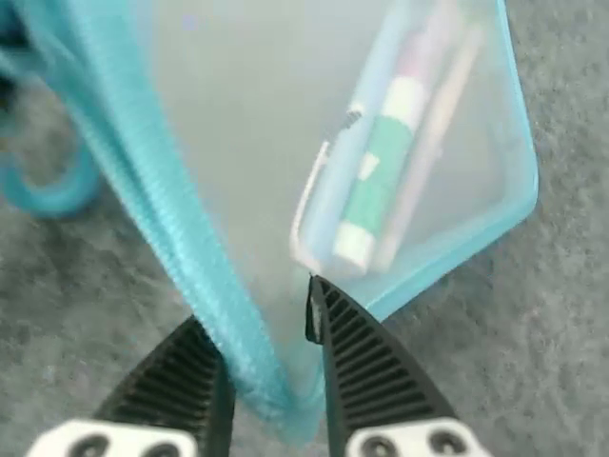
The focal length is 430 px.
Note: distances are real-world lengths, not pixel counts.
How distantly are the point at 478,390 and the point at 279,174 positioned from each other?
0.144 metres

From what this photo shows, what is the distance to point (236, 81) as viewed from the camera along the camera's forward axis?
0.183m

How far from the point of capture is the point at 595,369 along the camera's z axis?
225 millimetres

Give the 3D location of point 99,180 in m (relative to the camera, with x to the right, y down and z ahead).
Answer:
(-0.094, -0.021, 0.189)

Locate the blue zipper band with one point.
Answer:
(171, 209)

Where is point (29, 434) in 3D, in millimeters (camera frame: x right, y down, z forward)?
(-119, 86, 179)

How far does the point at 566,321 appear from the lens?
0.733ft

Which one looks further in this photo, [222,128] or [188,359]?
[222,128]

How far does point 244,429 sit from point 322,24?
7.30 inches

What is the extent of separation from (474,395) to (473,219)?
8.7cm

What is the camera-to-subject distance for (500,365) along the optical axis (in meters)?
0.216

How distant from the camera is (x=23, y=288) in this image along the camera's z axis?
0.181 metres

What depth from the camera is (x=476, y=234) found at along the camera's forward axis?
206mm

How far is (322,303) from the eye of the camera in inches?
4.87

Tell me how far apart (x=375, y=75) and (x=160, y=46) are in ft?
0.309

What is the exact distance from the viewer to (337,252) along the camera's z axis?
18.9 centimetres

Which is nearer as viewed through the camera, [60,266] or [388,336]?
[388,336]

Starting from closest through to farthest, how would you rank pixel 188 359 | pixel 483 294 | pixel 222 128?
1. pixel 188 359
2. pixel 222 128
3. pixel 483 294
